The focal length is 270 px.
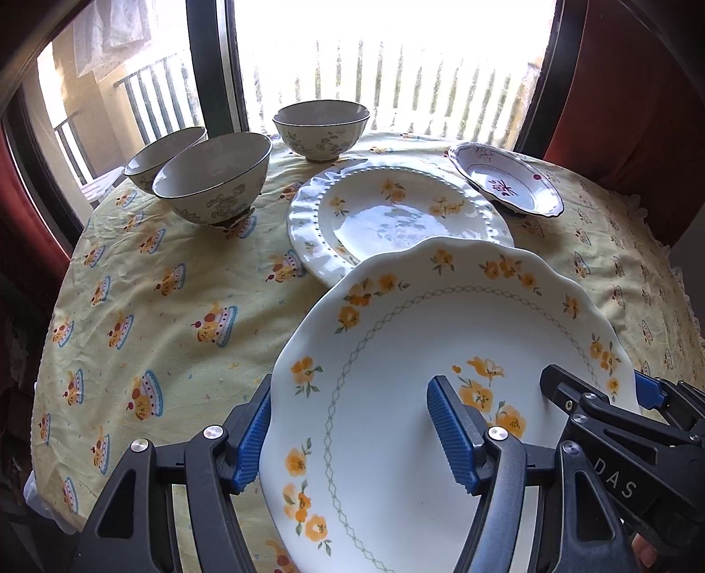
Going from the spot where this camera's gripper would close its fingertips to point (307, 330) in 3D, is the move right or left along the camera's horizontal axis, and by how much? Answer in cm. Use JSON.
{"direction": "left", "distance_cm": 1.9}

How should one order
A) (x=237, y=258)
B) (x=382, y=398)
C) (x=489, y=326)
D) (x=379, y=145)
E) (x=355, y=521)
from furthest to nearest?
1. (x=379, y=145)
2. (x=237, y=258)
3. (x=489, y=326)
4. (x=382, y=398)
5. (x=355, y=521)

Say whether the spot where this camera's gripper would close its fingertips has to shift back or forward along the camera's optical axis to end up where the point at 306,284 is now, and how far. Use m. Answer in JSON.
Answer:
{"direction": "forward", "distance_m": 0.085}

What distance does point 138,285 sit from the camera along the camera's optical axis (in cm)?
21.2

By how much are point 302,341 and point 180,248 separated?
0.22 metres

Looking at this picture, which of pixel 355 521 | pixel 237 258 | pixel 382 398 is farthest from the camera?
pixel 237 258

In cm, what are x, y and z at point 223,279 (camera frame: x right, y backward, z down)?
(-11.6, -21.8, -2.5)

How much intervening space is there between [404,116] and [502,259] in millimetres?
2092

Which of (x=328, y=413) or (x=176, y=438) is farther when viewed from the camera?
(x=176, y=438)

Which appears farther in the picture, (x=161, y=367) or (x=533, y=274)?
(x=161, y=367)

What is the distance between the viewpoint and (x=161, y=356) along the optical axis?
174 mm

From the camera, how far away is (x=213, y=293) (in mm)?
211

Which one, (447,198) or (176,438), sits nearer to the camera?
(176,438)

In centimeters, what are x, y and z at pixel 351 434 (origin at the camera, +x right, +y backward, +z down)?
(-0.1, -10.9, 5.5)

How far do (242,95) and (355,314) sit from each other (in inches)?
25.10

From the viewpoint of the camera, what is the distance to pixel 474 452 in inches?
2.63

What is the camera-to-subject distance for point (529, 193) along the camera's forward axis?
0.32 meters

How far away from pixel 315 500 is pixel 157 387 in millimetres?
160

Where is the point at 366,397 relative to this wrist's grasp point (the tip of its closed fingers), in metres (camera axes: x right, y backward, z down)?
(0.006, 0.012, 0.006)

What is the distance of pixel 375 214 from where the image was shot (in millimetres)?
259

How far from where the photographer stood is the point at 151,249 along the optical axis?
23.8 centimetres

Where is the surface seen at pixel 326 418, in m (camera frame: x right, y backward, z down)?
(-0.012, -0.105, 0.046)

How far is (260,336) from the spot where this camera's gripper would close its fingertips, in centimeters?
9.5

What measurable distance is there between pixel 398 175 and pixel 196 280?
0.23 metres

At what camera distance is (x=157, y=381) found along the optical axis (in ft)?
0.54

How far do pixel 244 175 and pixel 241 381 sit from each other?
163 mm

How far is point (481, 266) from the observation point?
14.6 centimetres
